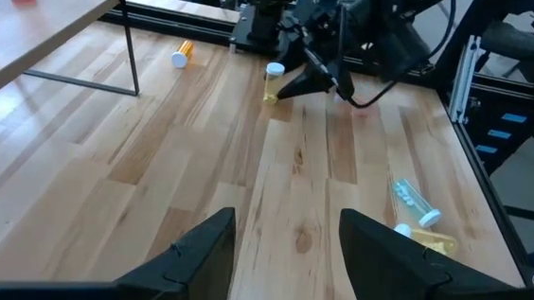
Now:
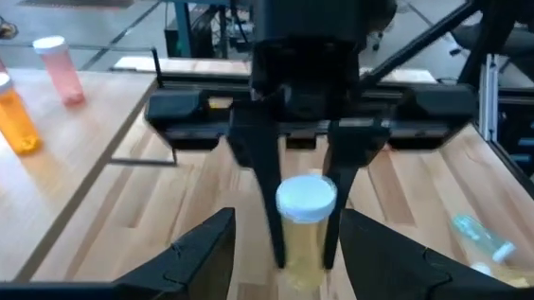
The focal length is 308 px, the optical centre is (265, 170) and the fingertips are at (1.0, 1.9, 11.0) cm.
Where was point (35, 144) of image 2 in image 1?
out of view
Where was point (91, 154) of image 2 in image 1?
[25, 46]
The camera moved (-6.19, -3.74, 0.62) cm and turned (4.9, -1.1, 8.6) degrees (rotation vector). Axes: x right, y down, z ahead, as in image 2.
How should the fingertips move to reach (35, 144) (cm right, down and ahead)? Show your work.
In image 1: out of view, so can't triangulate
Depth by eye ≈ 26.4 cm
Right of the camera ≈ -20.0 cm
Down from the camera ≈ -2.2 cm
From the fingertips = (right, down, depth) - fingertips = (-20.0, -2.2, 26.4) - (1.0, 1.9, 11.0) = (-21.0, -4.1, 15.4) cm
Between the fingers? no
